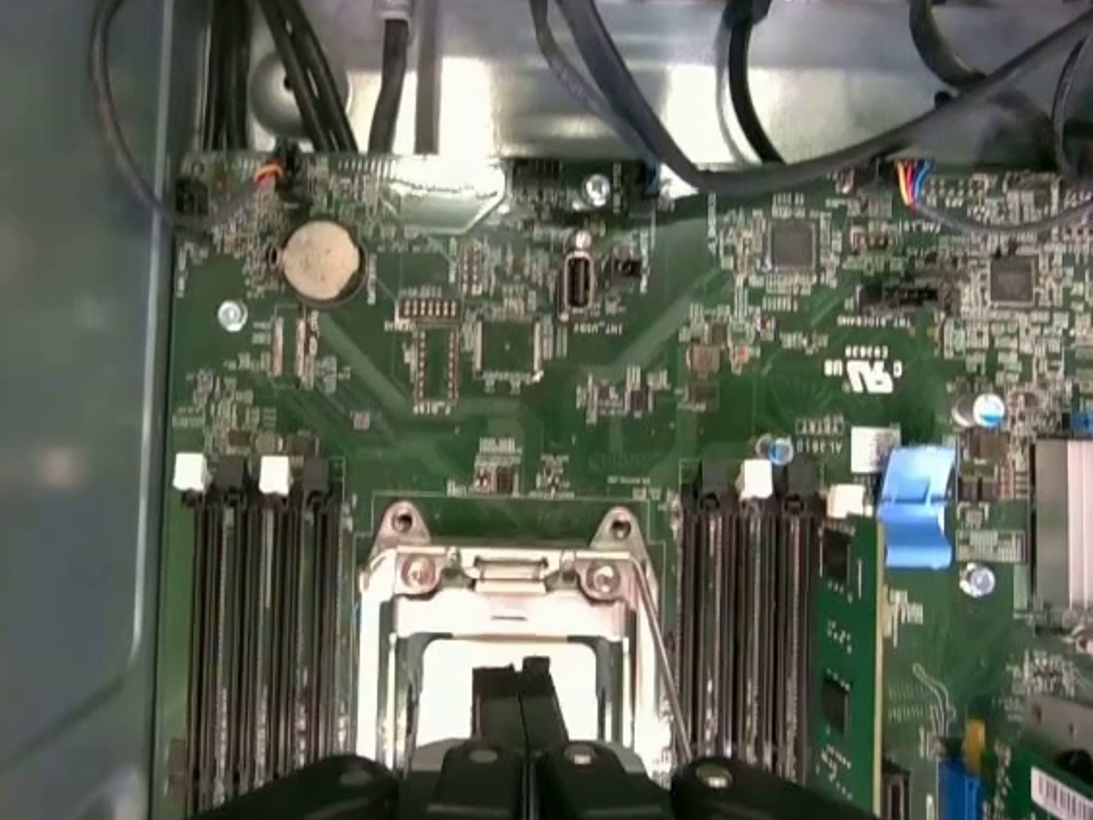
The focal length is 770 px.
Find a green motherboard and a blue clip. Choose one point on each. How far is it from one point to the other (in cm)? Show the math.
Green motherboard: pixel (519, 349), depth ≈ 20.0 cm
Blue clip: pixel (910, 501), depth ≈ 19.4 cm
Offset in the image plane ≈ 10.6 cm
Depth offset = 20.0 - 19.4 = 0.6 cm
Straight-line distance = sqrt(offset in the image plane^2 + depth offset^2) = sqrt(10.6^2 + 0.6^2) = 10.6 cm
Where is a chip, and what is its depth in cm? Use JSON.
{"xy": [794, 252], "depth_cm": 20.0}
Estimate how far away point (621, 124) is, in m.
0.163
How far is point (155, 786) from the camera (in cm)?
19.5
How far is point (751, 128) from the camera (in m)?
0.205
